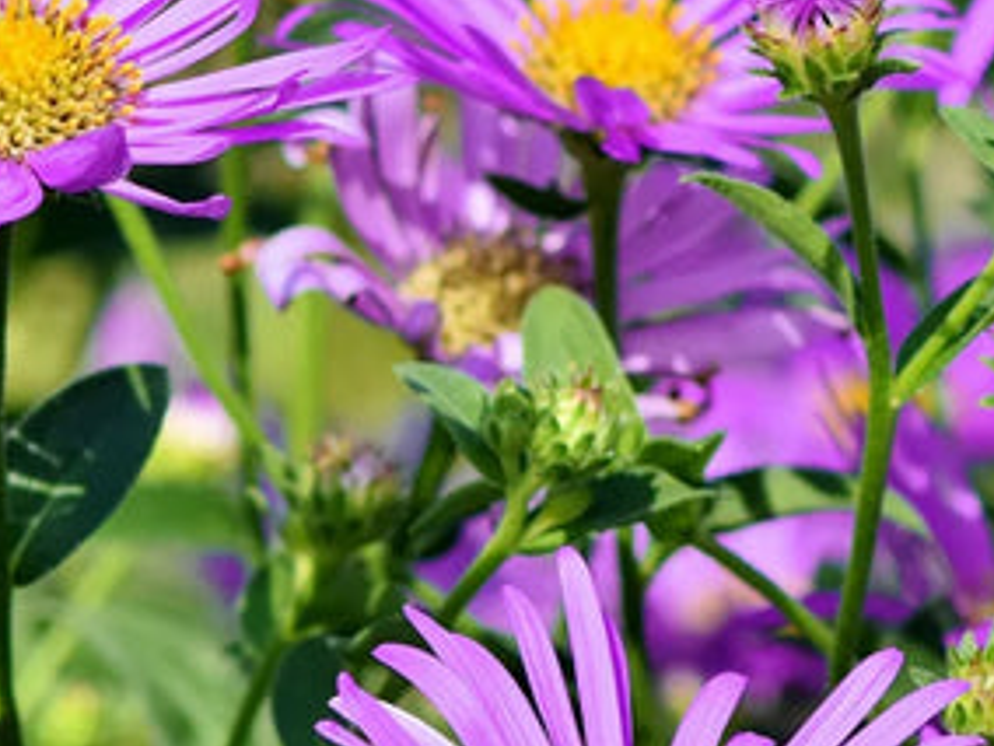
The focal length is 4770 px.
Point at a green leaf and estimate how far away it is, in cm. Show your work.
Pixel: (75, 464)
Edges: (12, 579), (148, 365)
Size in pixels = √((148 − 12)² + (579 − 365)²) = 254 px
True size ≈ 1.4 cm
Distance = focal length × true size / size in pixels = 4770 × 1.4 / 254 = 26.3 cm
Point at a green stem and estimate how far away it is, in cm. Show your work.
Pixel: (876, 390)
Edges: (855, 103), (855, 656)
Size in pixels = 656 − 103 = 553 px
True size ≈ 3.0 cm
Distance = focal length × true size / size in pixels = 4770 × 3.0 / 553 = 25.9 cm
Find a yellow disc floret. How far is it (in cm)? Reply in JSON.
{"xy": [15, 68], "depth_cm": 26.2}
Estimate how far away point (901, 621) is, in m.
0.288
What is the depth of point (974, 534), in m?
0.302
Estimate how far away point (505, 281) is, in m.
0.298
